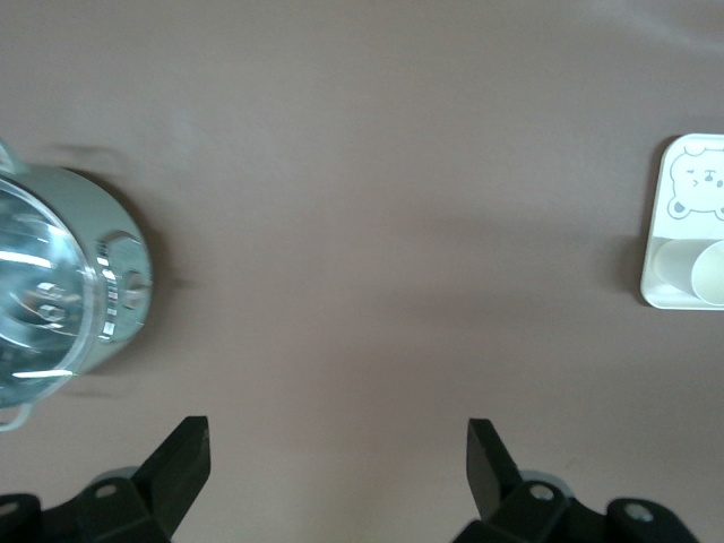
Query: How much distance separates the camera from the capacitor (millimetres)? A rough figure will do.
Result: capacitor not visible
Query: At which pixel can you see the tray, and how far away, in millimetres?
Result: (658,204), 552 millimetres
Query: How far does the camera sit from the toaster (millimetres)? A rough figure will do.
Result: not in this picture
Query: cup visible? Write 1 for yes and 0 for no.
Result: 1
